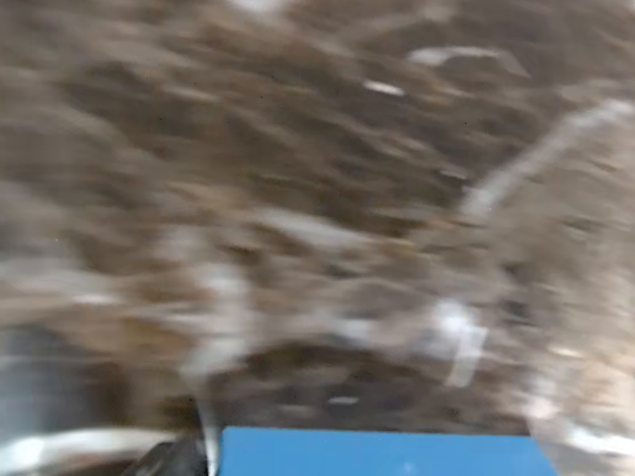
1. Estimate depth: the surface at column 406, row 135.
About 10.0 centimetres.
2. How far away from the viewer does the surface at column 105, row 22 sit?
9.1 centimetres or so.
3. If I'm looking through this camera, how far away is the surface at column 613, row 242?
Maybe 11.1 centimetres.
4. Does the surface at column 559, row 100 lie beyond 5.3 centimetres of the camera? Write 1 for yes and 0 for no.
1
